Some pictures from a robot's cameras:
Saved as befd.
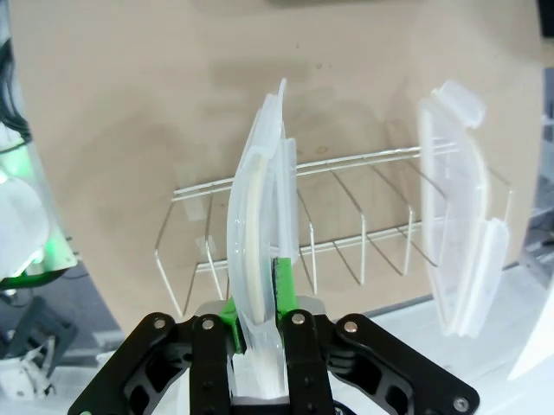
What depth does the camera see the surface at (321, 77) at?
approximately 0.259 m
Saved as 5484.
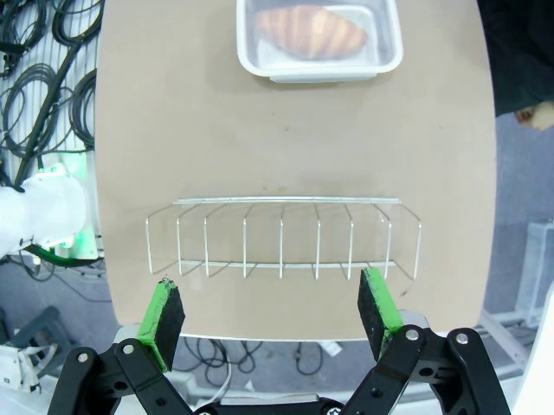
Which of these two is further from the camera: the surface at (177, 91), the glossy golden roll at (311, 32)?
the surface at (177, 91)
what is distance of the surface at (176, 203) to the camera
approximately 0.419 m
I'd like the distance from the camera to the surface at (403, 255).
approximately 0.408 m
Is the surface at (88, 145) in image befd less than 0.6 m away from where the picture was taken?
yes
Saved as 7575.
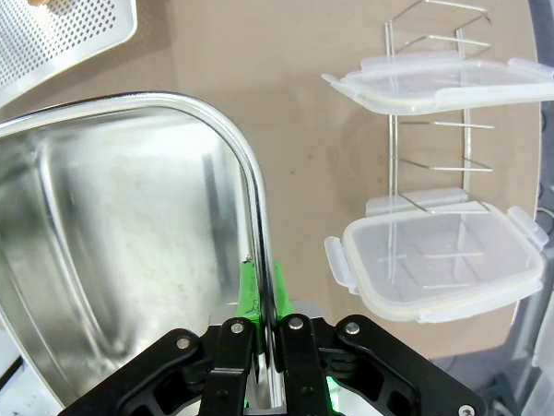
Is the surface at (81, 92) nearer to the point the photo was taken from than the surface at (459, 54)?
no
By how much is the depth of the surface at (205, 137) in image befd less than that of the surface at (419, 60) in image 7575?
0.047 m
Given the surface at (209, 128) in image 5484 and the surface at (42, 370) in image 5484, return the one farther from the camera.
the surface at (42, 370) in image 5484
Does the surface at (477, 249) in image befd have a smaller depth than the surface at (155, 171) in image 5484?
yes
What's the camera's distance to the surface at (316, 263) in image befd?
approximately 0.347 m
